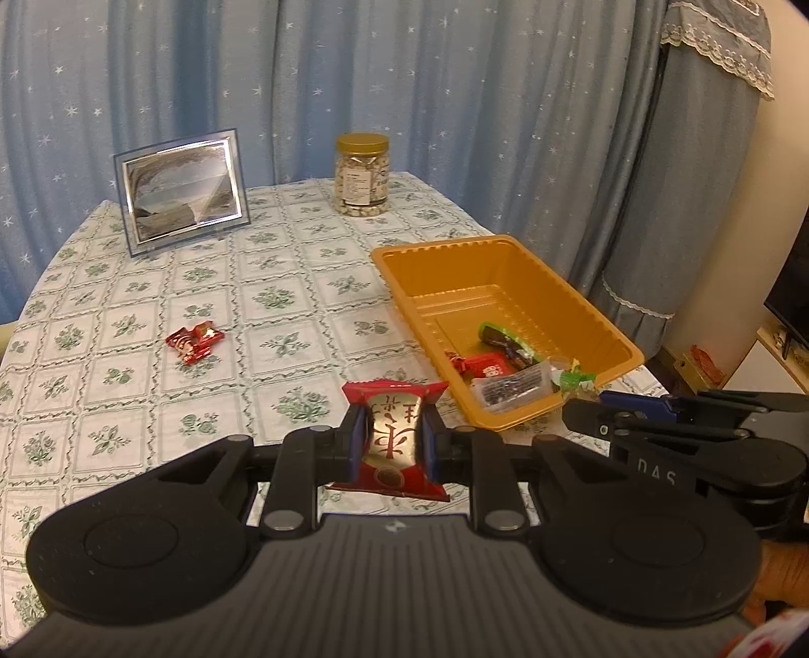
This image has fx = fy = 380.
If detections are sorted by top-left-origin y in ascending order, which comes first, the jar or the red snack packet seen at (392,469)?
The jar.
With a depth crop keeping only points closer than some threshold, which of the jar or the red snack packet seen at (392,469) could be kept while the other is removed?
The red snack packet.
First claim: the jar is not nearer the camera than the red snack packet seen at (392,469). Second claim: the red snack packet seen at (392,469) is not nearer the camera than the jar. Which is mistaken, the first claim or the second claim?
The second claim.
